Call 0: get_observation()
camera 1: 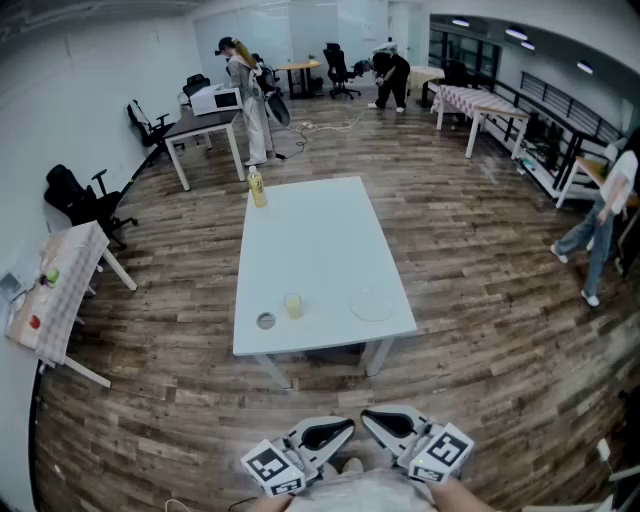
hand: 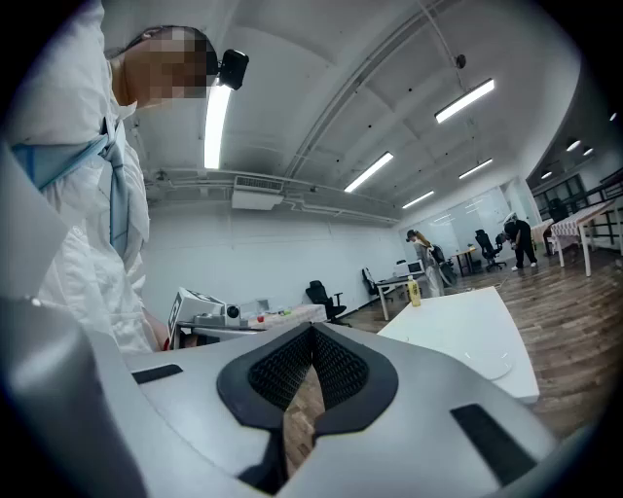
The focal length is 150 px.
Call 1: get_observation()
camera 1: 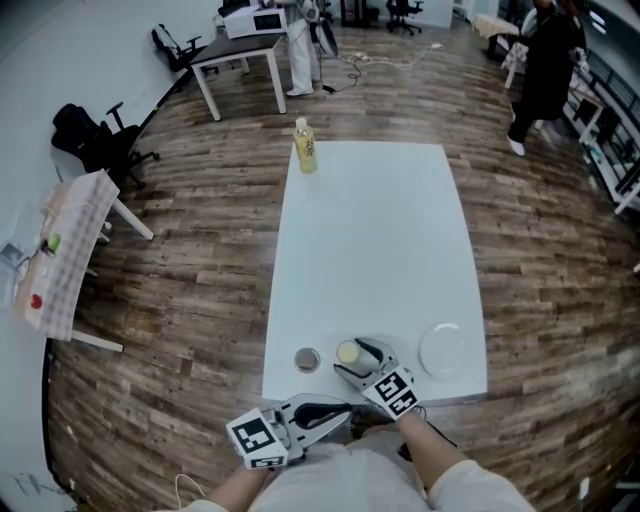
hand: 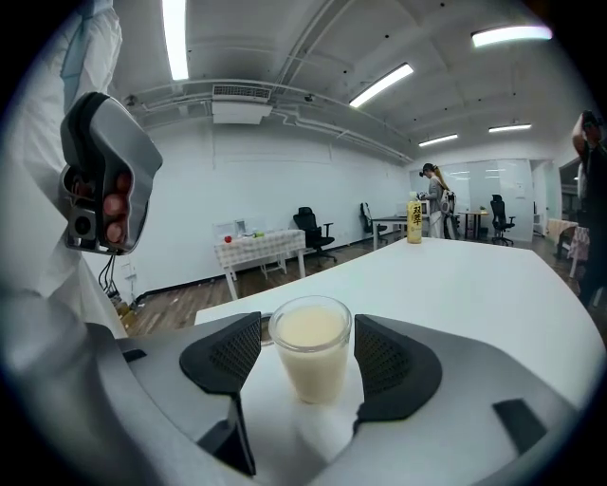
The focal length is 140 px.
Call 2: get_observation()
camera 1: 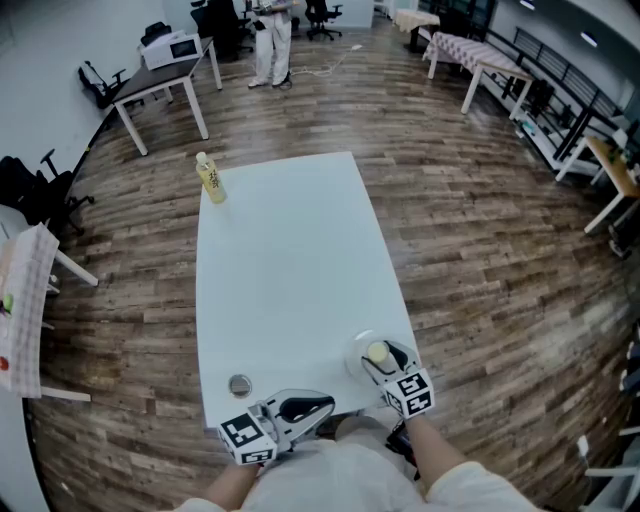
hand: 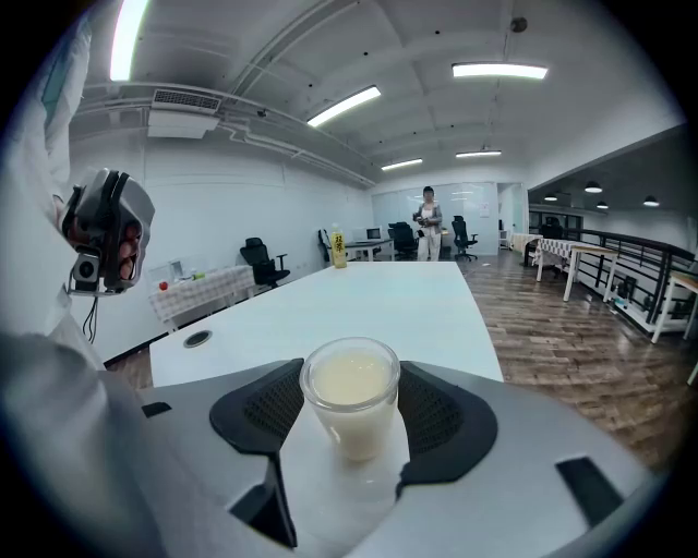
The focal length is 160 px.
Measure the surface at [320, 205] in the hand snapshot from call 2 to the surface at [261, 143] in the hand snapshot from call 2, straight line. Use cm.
196 centimetres.

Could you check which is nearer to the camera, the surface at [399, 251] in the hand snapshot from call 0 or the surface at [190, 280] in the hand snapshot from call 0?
The surface at [190, 280] in the hand snapshot from call 0.

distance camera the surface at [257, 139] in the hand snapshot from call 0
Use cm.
183 centimetres.

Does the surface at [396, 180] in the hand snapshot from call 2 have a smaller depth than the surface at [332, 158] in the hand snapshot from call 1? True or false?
False.

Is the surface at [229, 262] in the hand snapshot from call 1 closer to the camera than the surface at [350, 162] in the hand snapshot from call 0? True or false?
True.

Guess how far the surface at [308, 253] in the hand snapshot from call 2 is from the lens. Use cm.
359 centimetres.

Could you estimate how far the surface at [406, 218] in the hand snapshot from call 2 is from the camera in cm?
509 centimetres.

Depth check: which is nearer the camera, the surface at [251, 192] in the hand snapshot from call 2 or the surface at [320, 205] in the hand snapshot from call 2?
The surface at [251, 192] in the hand snapshot from call 2.

